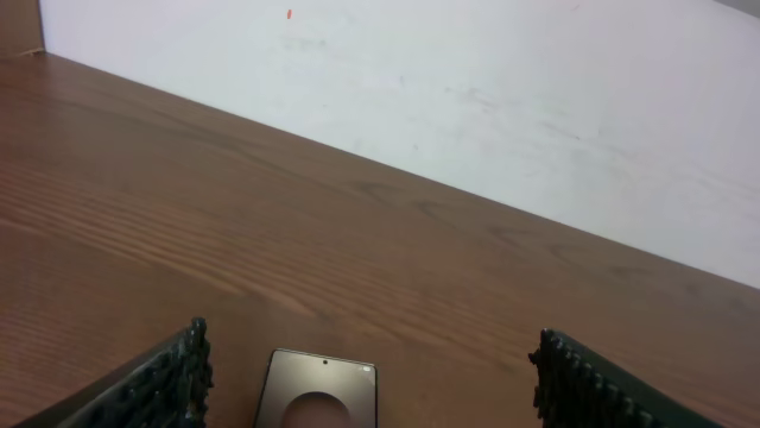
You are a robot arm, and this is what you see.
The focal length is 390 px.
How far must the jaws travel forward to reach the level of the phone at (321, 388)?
4.2 inches
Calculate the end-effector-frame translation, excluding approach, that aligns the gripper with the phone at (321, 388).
left by 1.6 inches; down by 5.6 inches
